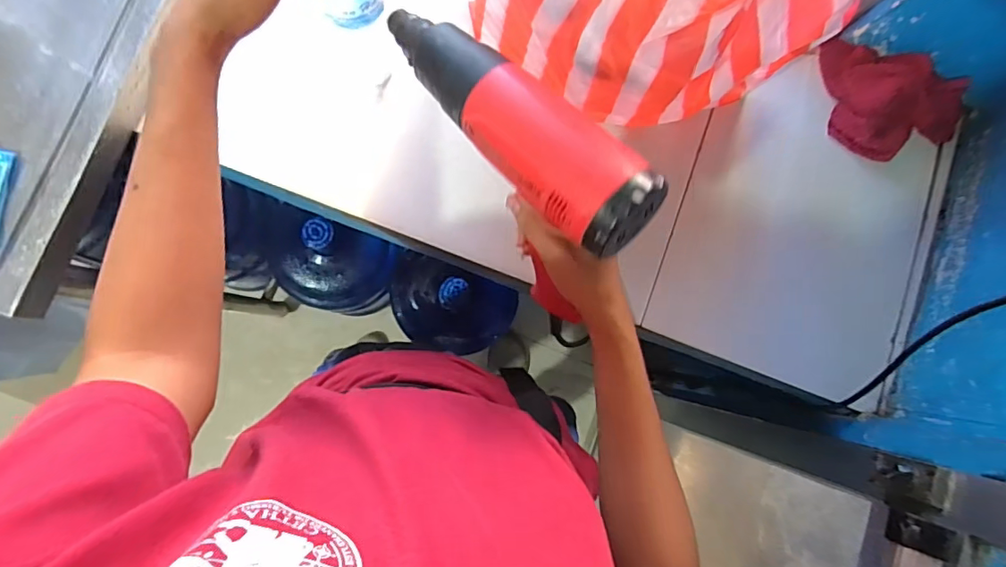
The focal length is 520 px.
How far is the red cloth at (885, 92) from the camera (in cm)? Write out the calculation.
Edge pixels: (823, 83), (968, 83)
Physical span ≈ 17.1 cm
Span in the image = 968 - 823 = 145 px
Distance from the camera = focal length * physical span / span in the image = 520 * 17.1 / 145 = 61.3 cm
